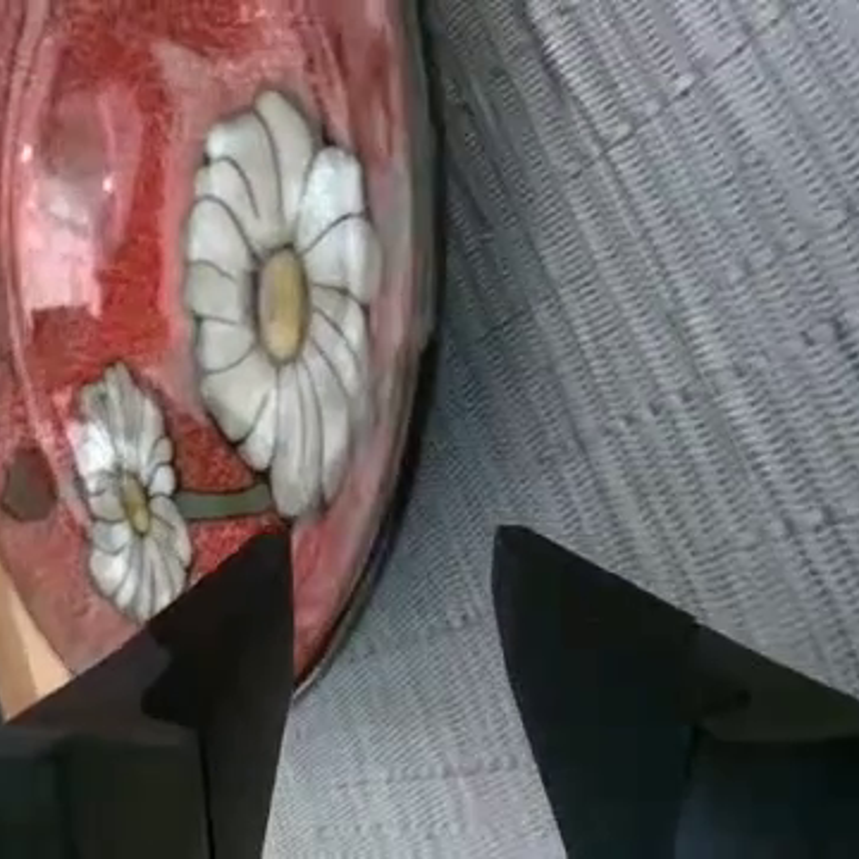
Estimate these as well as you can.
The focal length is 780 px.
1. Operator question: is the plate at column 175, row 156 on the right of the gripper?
Nope
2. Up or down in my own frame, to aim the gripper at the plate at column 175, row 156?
Up
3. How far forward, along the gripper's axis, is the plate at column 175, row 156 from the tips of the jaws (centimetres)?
8.3 centimetres
